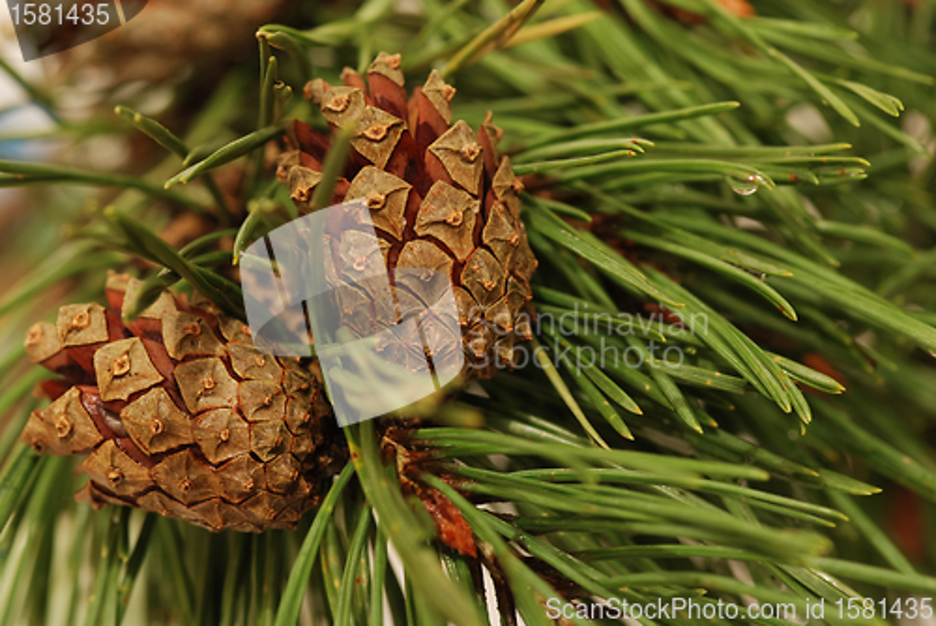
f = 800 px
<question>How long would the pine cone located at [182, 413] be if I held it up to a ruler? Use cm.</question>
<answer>4.2</answer>
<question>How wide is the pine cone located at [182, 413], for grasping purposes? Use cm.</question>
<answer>2.6</answer>
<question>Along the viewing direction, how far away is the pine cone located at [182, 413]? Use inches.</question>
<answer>4.0</answer>
